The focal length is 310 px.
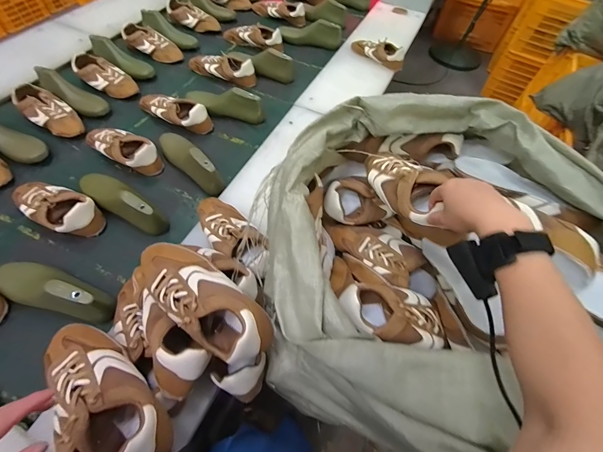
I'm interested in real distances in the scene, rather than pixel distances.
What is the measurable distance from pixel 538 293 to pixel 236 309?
0.362 meters

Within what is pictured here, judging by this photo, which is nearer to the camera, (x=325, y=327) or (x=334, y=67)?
(x=325, y=327)

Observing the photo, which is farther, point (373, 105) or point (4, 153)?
point (4, 153)

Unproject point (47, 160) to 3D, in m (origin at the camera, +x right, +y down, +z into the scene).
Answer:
(-0.729, -0.189, 0.863)

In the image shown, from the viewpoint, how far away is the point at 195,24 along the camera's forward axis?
1.322 meters

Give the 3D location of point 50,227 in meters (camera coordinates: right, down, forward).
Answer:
(-0.596, 0.003, 0.716)

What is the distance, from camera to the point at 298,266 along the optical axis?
45.5 centimetres

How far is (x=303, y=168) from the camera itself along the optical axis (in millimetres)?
528

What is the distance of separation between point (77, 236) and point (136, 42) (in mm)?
861

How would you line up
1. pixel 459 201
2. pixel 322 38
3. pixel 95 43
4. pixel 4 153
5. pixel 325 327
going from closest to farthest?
1. pixel 459 201
2. pixel 325 327
3. pixel 4 153
4. pixel 95 43
5. pixel 322 38

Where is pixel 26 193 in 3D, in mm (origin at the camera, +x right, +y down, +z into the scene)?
(-685, -82, 749)

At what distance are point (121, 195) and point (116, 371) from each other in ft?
1.389

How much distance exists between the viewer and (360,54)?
48.37 inches

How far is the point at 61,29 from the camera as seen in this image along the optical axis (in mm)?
1162

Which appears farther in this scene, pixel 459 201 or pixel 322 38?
pixel 322 38

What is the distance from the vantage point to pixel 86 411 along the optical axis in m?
0.415

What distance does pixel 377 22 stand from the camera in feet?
4.643

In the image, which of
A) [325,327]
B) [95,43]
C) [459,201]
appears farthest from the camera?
[95,43]

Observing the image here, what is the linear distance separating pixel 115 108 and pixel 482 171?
1.126m

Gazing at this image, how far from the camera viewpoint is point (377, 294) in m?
0.547

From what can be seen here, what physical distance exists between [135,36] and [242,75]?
47.6cm

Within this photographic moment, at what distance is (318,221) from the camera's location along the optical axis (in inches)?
23.37

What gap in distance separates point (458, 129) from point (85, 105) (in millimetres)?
1066
